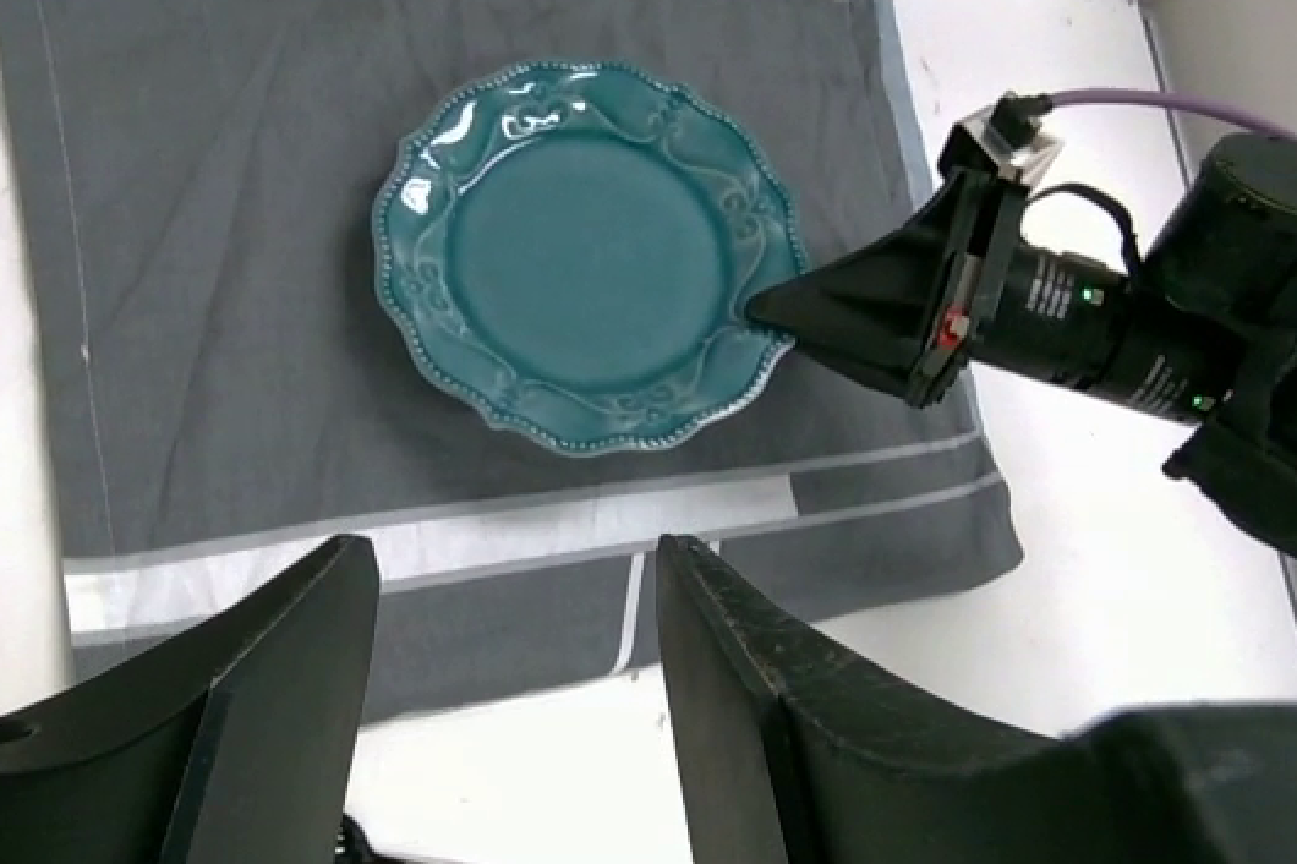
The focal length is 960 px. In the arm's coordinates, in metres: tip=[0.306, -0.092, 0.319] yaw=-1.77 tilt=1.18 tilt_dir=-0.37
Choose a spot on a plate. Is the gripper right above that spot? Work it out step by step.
Plate: pixel (581, 223)
Going straight down, the gripper lands at: (268, 647)
Gap right in the image ~ 0.131 m
Gap up in the image ~ 0.205 m
Image right, in the arm's axes = (cos(yaw), sin(yaw)) = (cos(-1.77), sin(-1.77)) = (-0.198, -0.980)
Image up, in the arm's axes = (-sin(yaw), cos(yaw)) = (0.980, -0.198)
Move = gap right * image right + gap up * image up = 0.131 * (-0.198, -0.980) + 0.205 * (0.980, -0.198) = (0.175, -0.169) m
Target = tip + move = (0.306, -0.092) + (0.175, -0.169) = (0.481, -0.261) m
Distance to move = sqrt(0.175**2 + (-0.169)**2) = 0.243 m
Lined up (within 0.02 m)? 0.243 >= 0.02, so no
